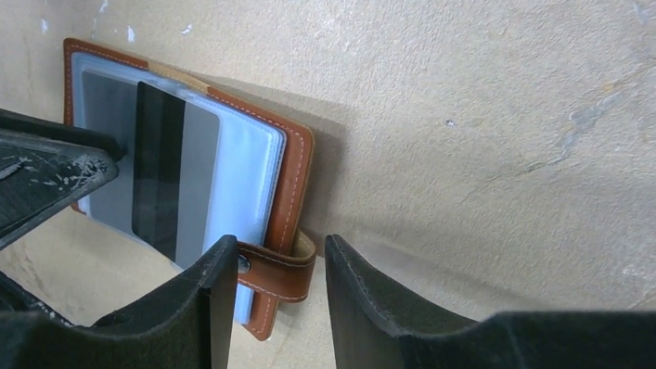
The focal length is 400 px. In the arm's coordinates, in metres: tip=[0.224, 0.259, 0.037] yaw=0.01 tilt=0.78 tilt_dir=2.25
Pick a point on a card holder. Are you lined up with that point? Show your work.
Card holder: at (281, 260)
Spot straight below the gripper: (299, 230)
Offset right in the image ≈ -0.003 m
Offset up in the image ≈ -0.010 m
Image right, in the arm's axes = (cos(yaw), sin(yaw)) = (cos(0.01), sin(0.01)) = (1.000, 0.010)
Image up, in the arm's axes = (-sin(yaw), cos(yaw)) = (-0.010, 1.000)
Move = offset right × image right + offset up × image up = -0.003 × (1.000, 0.010) + (-0.010) × (-0.010, 1.000) = (-0.003, -0.010) m
Goal = tip + move = (0.224, 0.259) + (-0.003, -0.010) = (0.221, 0.249) m
Length of the move = √((-0.003)² + (-0.010)²) = 0.010 m
Lined up (within 0.02 m)? 0.010 < 0.02, so yes
